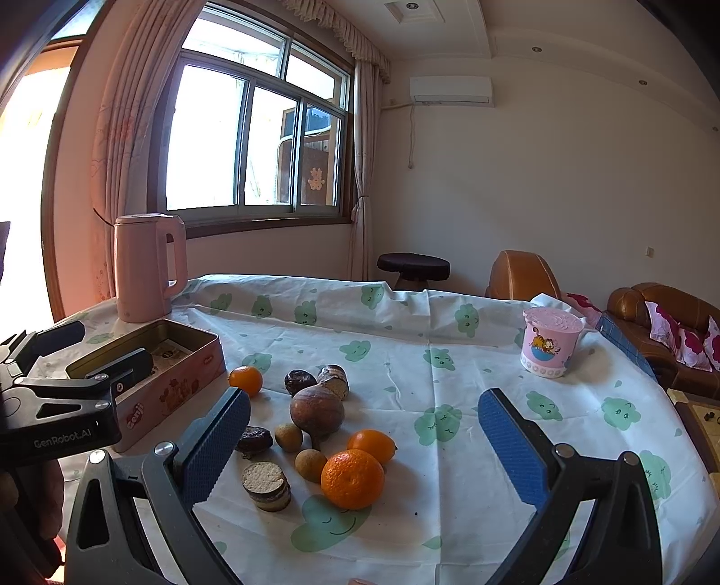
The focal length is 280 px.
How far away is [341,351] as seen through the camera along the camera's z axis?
410 millimetres

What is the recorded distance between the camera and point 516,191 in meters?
2.017

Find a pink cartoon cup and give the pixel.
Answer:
[550, 342]

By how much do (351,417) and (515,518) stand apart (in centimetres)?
19.2

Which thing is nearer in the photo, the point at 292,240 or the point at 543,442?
the point at 543,442

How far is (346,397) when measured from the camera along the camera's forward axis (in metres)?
0.304

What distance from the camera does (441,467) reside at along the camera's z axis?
208mm

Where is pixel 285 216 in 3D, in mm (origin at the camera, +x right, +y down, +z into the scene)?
(-551, -668, 1836)

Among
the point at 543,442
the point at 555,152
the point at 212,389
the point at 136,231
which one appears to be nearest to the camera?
the point at 543,442

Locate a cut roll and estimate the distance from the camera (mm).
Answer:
(334,381), 291 mm

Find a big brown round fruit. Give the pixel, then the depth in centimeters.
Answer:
(316, 411), 22.7 centimeters

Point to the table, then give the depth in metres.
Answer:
[473,450], 0.226 metres

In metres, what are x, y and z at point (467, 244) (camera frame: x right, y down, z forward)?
(0.960, -0.603, 2.368)

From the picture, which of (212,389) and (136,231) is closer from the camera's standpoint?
(212,389)

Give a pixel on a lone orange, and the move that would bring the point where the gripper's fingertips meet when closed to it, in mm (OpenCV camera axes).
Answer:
(245, 380), offset (-132, 43, 153)

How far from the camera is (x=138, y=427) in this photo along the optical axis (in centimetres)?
19.0

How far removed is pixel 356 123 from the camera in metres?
2.047

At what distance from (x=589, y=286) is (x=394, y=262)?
6.095 feet

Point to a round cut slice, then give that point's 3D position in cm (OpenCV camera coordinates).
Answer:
[266,485], at (-6.8, 12.3, 15.7)

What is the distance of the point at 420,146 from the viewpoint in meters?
2.276

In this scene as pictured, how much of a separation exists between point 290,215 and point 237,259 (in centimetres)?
59.9

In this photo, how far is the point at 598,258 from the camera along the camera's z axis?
5.903 ft

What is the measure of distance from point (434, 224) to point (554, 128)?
1.582 meters
